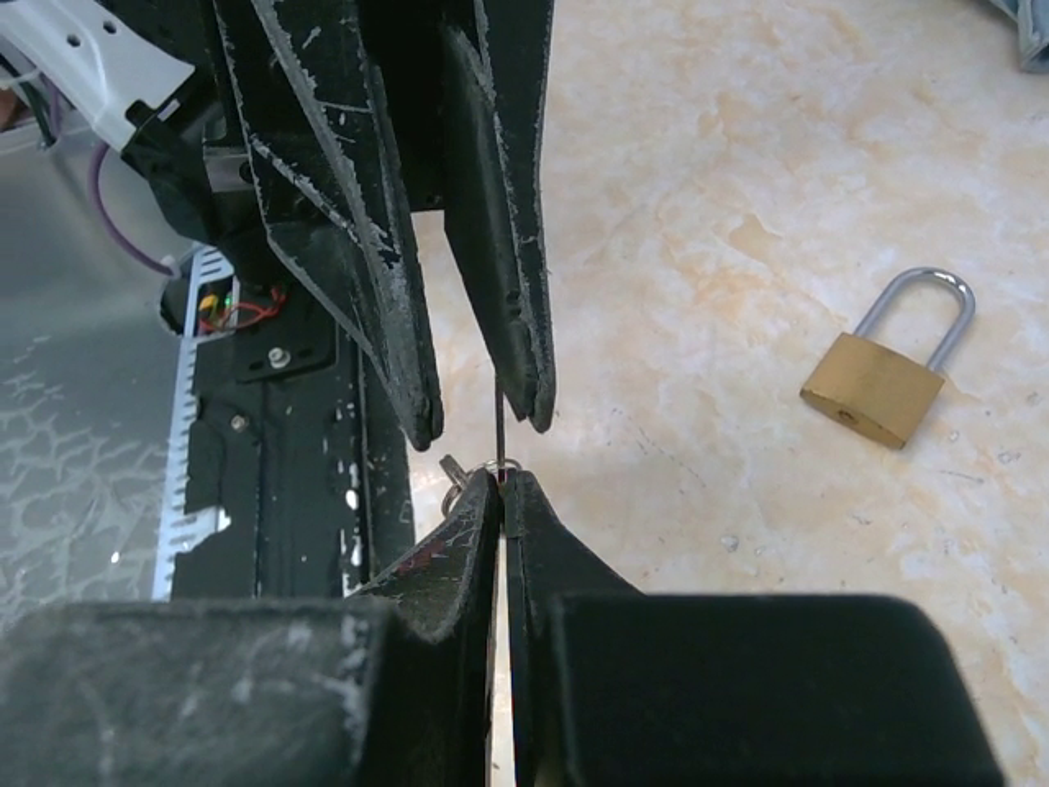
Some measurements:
**Question:** The gripper's maximum opening is 30 mm. Is the padlock narrow enough to go between the fingers? Write 1 for yes and 0 for no.
**Answer:** 0

**Question:** Does the padlock have to shift right or left so it's in the horizontal middle of the photo?
**Answer:** left

**Question:** Relative to the padlock seen at (x=864, y=386), where is the shackle seen at (x=941, y=277) along the camera's left/right, up/down and forward/back axes? Use mm.
**Answer:** right 65 mm, up 64 mm, forward 37 mm

